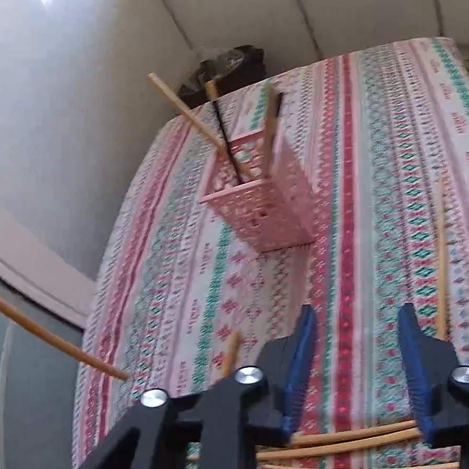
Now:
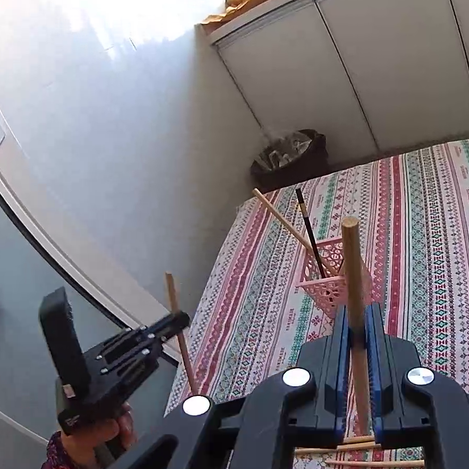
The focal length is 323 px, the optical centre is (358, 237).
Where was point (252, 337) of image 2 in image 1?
[160, 288]
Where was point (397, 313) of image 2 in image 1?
[353, 240]
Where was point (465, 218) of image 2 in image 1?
[441, 115]
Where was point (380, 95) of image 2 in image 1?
[327, 5]
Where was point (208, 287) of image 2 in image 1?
[116, 229]
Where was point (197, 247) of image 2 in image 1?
[111, 184]
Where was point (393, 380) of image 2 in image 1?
on the gripper
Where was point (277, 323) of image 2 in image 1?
[190, 264]
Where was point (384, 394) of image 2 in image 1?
on the gripper
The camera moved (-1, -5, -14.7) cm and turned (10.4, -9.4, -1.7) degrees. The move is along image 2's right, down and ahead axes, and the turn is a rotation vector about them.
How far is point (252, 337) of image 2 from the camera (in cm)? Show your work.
In image 1: (160, 288)
Lens distortion: too large to triangulate
Depth by eye ≈ 50.7 cm
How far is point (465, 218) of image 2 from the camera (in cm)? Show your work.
In image 1: (441, 115)
Lens distortion: too large to triangulate
Depth by eye ≈ 51.7 cm
